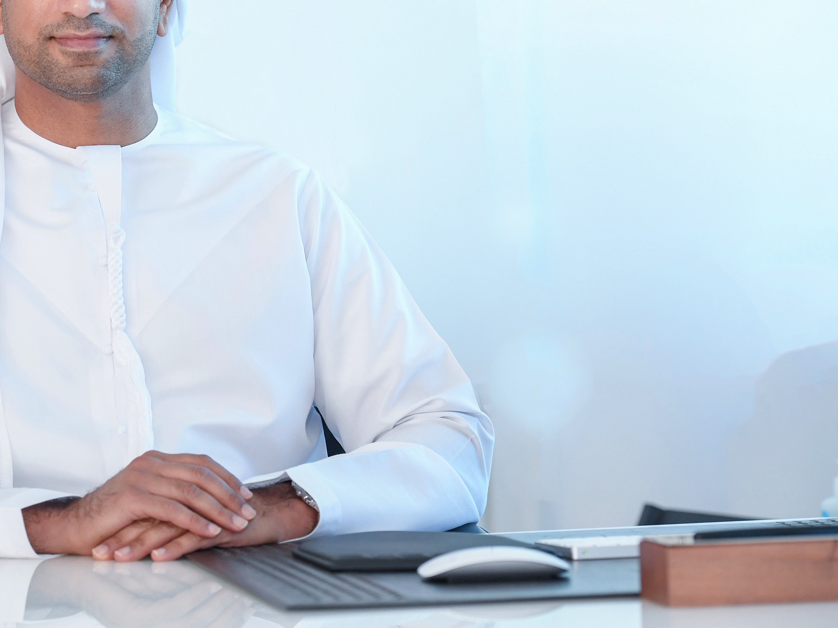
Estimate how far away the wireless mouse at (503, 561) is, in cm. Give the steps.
Opposite edges: (417, 568), (569, 563)
Real size: about 11.3 cm
Size in the image = sqrt((569 - 417)^2 + (568 - 563)^2) = 152 px
Focal length: about 3580 px
Depth = focal length * real size / size in the image = 3580 * 11.3 / 152 = 266.1 cm
